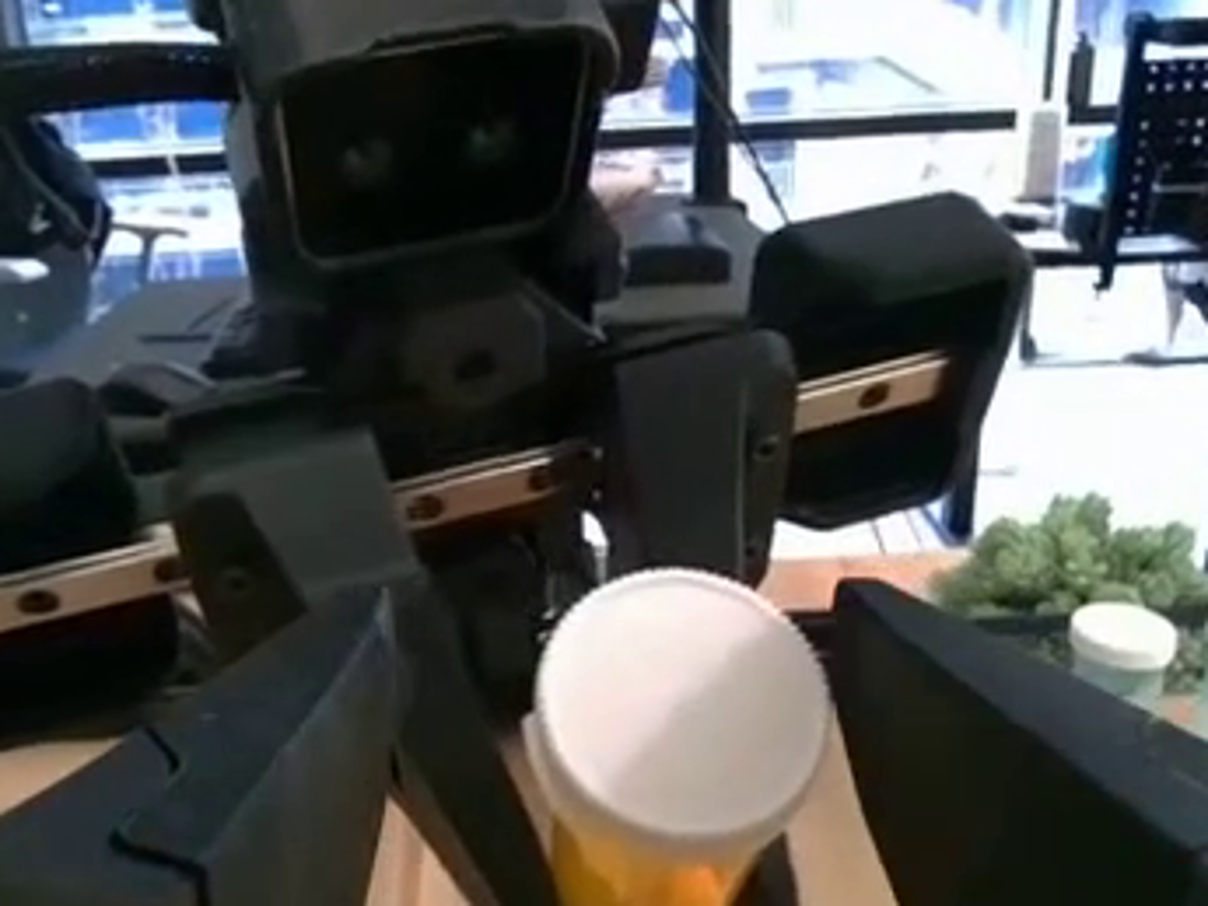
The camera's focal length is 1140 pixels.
The distance between the lens and the white cap at pixel (677,743) is 10.4 cm.
The width across the white cap at pixel (677,743) works out to 2.7 cm.
